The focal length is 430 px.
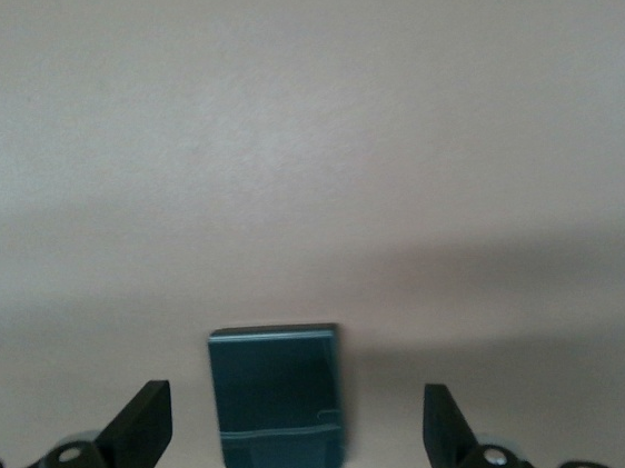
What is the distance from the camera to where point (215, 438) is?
0.262 m

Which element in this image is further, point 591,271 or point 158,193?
point 158,193

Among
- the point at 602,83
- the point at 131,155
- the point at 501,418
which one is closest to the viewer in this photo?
the point at 602,83

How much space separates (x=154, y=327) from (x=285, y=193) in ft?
0.376

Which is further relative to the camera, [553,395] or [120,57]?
[120,57]

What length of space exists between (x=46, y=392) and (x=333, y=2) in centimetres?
29.4

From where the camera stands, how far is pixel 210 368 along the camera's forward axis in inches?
9.60

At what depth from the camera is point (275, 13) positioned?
237 mm

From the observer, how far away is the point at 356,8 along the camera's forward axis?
0.754 ft

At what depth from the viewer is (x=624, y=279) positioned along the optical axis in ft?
0.716

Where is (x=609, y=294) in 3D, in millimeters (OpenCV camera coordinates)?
(158, 32, 220)

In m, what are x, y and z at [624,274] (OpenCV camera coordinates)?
(0.164, 0.021, 0.218)

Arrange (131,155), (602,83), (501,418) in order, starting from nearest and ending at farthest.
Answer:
(602,83) → (501,418) → (131,155)

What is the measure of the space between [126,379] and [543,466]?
250mm

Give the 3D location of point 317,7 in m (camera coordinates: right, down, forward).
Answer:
(0.003, -0.123, 0.233)

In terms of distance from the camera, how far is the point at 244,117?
24.4 centimetres

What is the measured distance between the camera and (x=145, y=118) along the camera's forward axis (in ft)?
0.833

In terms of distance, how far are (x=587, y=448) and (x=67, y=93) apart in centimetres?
36.1

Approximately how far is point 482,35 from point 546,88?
0.143ft

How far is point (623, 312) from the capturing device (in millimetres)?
220

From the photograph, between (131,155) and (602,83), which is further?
(131,155)

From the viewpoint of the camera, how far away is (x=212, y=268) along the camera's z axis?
25.4 centimetres

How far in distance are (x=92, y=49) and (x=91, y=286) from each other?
141 millimetres
